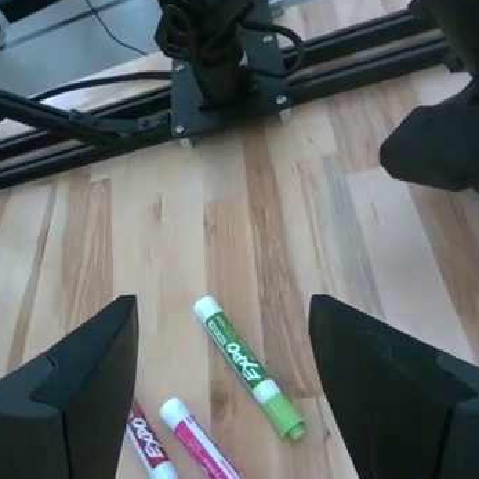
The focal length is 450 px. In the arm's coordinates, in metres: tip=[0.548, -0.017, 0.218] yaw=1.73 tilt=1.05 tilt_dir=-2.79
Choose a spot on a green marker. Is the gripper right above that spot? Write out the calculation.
Green marker: at (249, 372)
Spot straight below the gripper: (314, 472)
Gap right in the picture ≈ -0.032 m
Gap up in the picture ≈ 0.062 m
Picture right, in the arm's axes = (cos(yaw), sin(yaw)) = (cos(1.73), sin(1.73)) = (-0.159, 0.987)
Picture up, in the arm's axes = (-sin(yaw), cos(yaw)) = (-0.987, -0.159)
Move = gap right * picture right + gap up * picture up = -0.032 * (-0.159, 0.987) + 0.062 * (-0.987, -0.159) = (-0.056, -0.041) m
Goal = tip + move = (0.548, -0.017) + (-0.056, -0.041) = (0.492, -0.058) m
Distance to move = sqrt((-0.056)^2 + (-0.041)^2) = 0.069 m
Lined up (within 0.02 m)? 0.069 >= 0.02, so no
